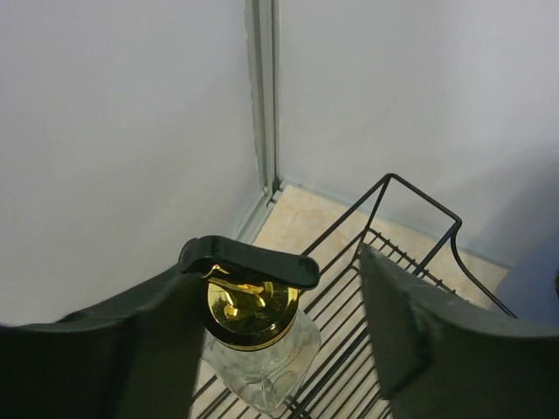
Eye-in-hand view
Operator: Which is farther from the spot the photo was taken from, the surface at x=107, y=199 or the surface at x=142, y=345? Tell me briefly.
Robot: The more distant is the surface at x=107, y=199.
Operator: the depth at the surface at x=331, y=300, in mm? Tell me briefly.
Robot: 519 mm.
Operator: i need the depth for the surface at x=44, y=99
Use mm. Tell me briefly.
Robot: Somewhere near 220 mm.
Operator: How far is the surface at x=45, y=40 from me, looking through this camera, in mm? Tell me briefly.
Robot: Estimated at 207 mm.
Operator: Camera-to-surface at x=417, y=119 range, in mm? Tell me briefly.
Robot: The camera is 449 mm from the surface at x=417, y=119.
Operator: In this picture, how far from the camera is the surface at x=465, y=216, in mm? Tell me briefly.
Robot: Close to 545 mm.
